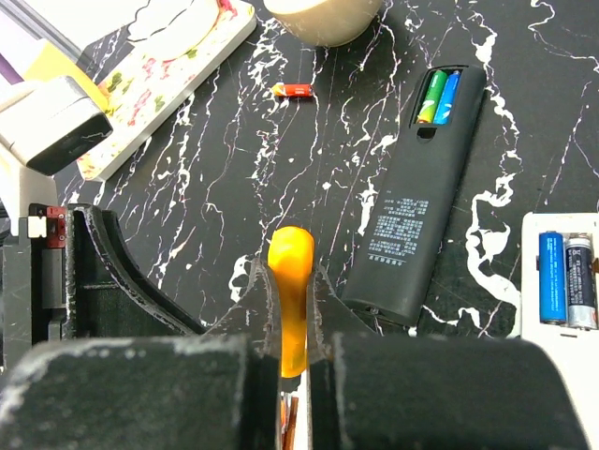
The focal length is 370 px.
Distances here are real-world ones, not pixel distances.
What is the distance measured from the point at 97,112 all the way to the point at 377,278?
0.545 feet

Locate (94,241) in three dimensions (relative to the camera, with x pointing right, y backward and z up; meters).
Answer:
(-0.092, -0.162, -0.005)

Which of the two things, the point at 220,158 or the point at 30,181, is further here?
the point at 220,158

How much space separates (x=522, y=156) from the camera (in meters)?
0.221

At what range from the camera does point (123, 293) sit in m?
0.171

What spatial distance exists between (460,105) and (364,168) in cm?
7.6

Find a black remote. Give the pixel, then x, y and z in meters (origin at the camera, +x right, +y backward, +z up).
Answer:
(426, 197), at (0.074, -0.220, 0.019)

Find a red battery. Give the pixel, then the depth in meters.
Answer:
(293, 90), 0.341 meters

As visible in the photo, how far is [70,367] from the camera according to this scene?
0.035m

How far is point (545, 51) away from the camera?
9.71 inches

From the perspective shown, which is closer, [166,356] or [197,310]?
[166,356]

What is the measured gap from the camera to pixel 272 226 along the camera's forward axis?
0.289m

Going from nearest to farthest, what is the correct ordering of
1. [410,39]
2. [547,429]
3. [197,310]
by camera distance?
[547,429]
[197,310]
[410,39]

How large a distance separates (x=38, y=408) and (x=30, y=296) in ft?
0.497

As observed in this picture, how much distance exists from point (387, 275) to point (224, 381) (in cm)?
18.3

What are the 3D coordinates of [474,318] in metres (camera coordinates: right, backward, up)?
(0.091, -0.194, -0.047)

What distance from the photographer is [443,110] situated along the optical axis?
0.239 meters

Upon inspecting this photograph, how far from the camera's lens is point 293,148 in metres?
0.318

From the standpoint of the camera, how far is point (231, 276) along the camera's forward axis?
28.6 cm
